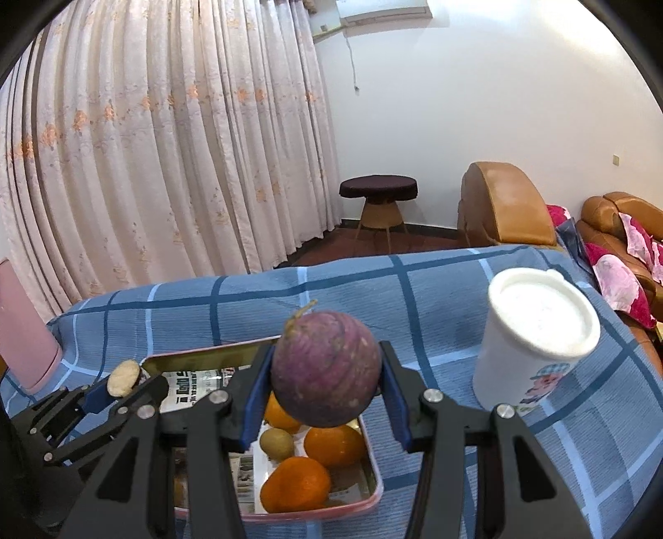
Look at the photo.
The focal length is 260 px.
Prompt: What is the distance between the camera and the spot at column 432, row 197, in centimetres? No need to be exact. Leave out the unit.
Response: 210

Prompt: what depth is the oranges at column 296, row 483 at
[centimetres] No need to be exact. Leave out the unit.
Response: 11

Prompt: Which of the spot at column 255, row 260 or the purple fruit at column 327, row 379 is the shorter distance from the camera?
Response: purple fruit at column 327, row 379

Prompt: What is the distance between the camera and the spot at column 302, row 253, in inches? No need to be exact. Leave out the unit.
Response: 82

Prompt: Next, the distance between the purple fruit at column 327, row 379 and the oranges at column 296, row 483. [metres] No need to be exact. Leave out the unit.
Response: 0.08

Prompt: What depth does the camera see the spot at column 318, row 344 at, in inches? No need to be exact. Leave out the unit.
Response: 3

